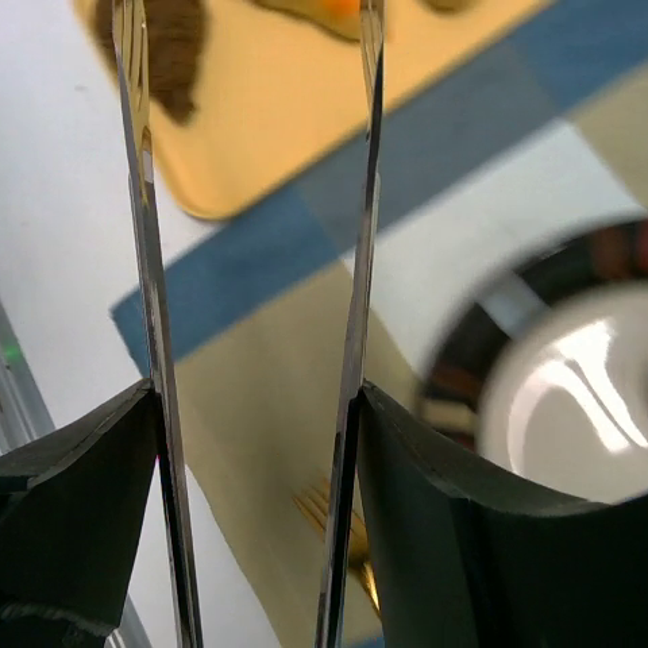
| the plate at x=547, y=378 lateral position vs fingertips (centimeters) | right 14 |
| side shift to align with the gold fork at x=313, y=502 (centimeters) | right 3 |
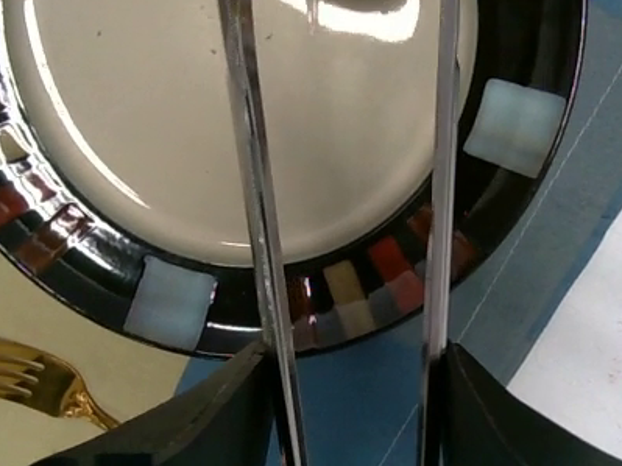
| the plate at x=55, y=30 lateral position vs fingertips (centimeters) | left 11 |
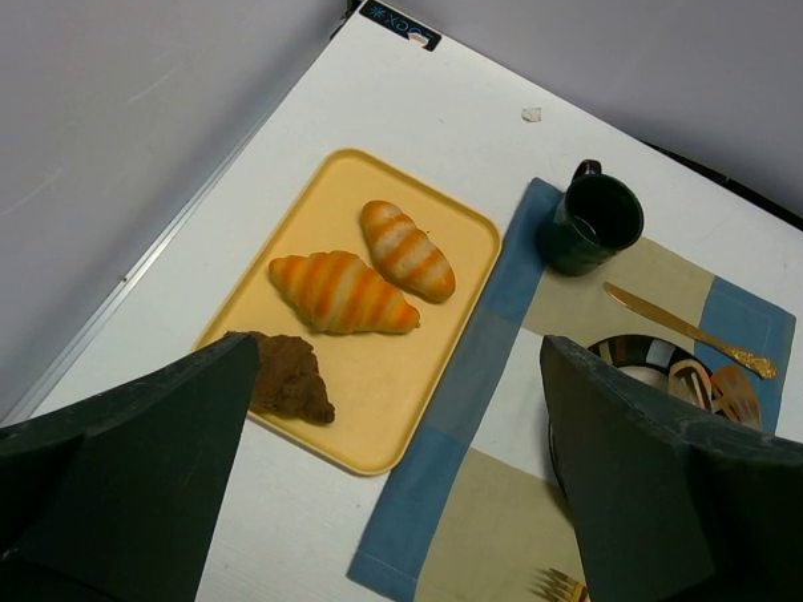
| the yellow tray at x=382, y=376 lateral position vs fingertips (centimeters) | left 3 |
